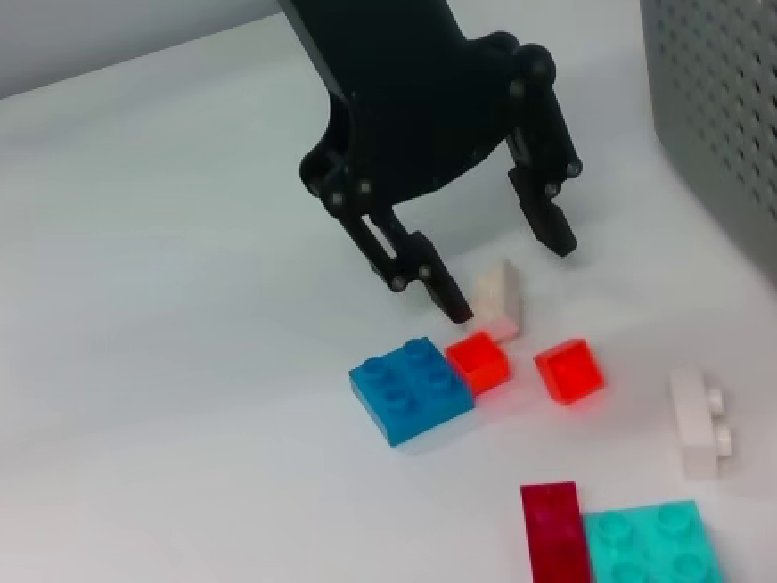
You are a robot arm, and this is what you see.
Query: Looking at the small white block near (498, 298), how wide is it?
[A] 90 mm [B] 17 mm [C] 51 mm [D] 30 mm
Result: [B] 17 mm
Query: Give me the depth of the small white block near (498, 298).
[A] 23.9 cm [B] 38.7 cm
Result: [B] 38.7 cm
